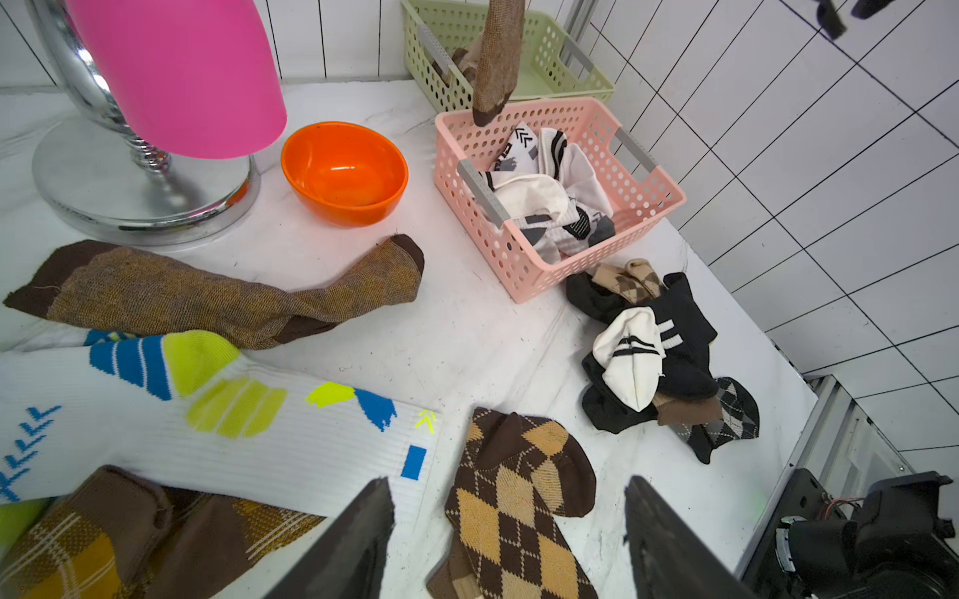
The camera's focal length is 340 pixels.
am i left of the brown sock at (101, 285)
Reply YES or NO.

NO

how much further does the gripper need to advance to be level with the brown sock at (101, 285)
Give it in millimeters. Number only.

144

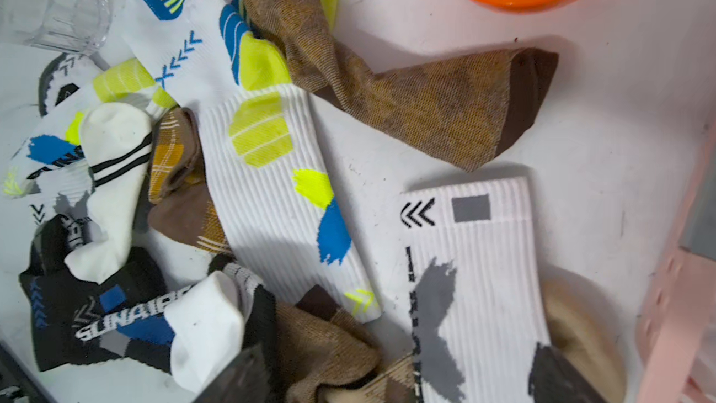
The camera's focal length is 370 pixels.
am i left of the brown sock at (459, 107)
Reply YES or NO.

YES

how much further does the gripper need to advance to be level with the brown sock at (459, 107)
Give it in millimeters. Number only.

138

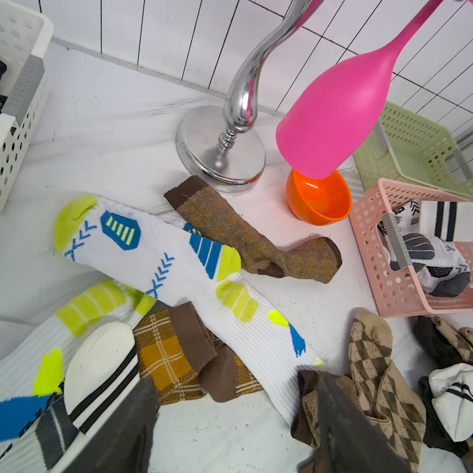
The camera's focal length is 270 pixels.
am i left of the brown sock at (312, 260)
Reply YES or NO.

YES

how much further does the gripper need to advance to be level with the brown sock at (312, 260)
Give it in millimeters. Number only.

260

